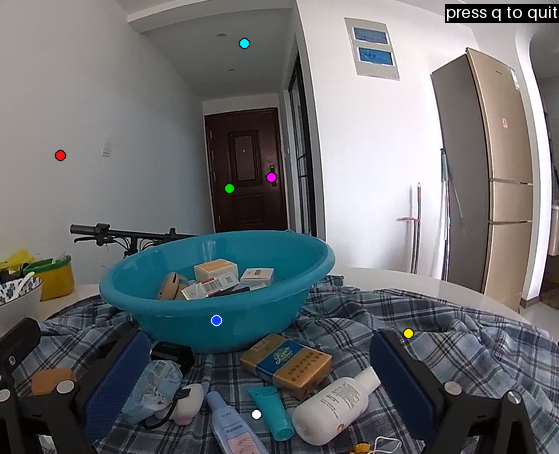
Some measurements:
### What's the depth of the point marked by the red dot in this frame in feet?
2.8

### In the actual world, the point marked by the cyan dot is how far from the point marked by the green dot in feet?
8.1

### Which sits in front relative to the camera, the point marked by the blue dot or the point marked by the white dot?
point marked by the white dot

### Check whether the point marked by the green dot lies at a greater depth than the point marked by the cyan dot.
yep

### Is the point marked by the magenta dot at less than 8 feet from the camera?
nope

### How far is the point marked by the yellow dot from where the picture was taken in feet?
0.9

